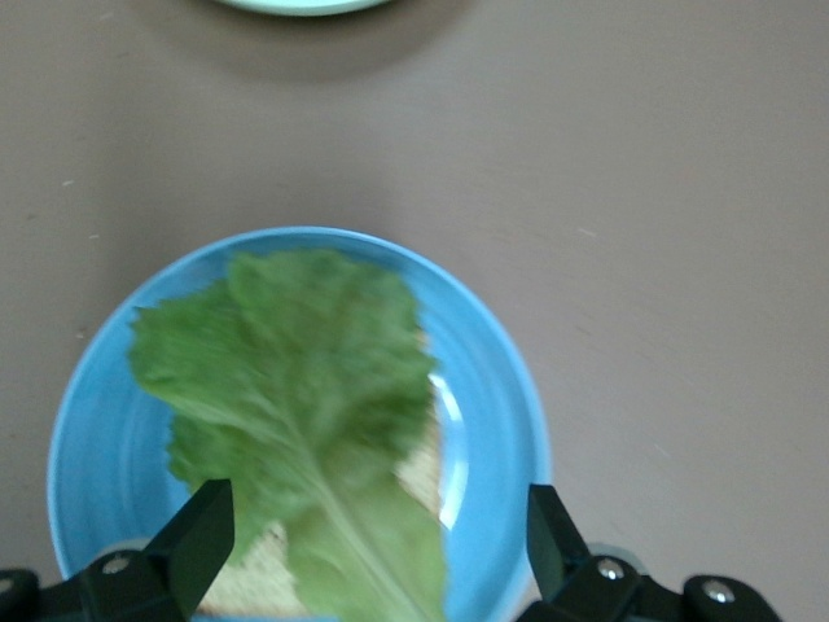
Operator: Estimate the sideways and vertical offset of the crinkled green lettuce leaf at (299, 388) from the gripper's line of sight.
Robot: left 3.3 cm, then up 2.9 cm
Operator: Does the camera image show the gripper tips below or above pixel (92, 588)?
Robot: above
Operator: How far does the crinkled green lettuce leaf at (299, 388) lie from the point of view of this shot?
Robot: approximately 18.7 cm
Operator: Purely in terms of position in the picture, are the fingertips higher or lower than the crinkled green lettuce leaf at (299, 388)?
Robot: lower
